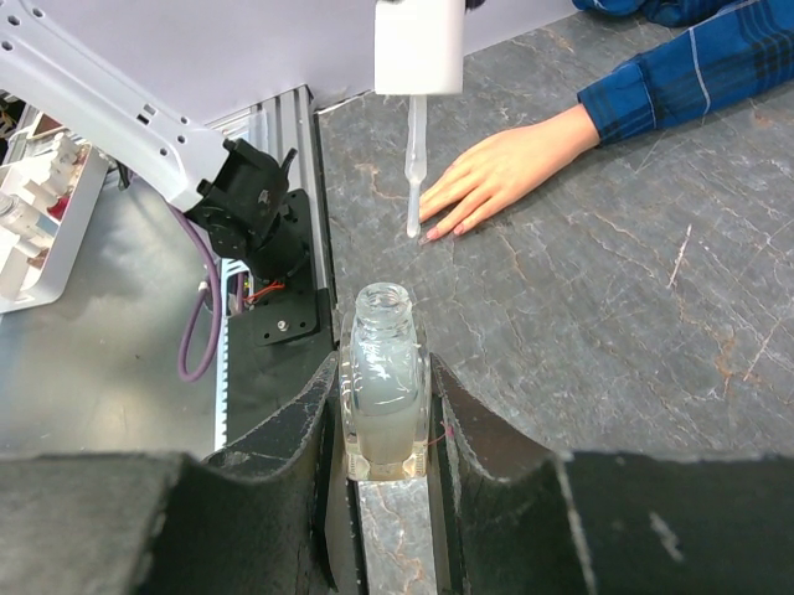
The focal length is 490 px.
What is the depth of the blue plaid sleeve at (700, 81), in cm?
46.0
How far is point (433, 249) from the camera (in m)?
0.492
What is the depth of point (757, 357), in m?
0.355
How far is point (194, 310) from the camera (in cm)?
53.2
